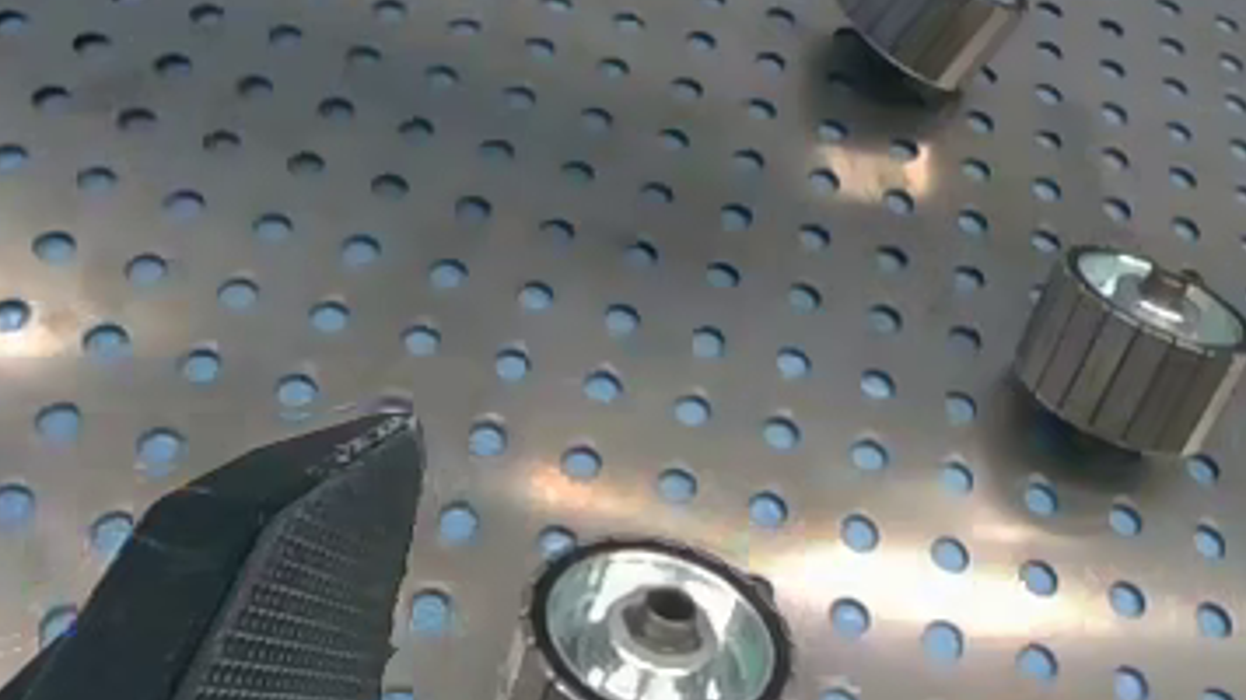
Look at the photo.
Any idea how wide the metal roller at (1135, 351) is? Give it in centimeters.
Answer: around 3.7 cm
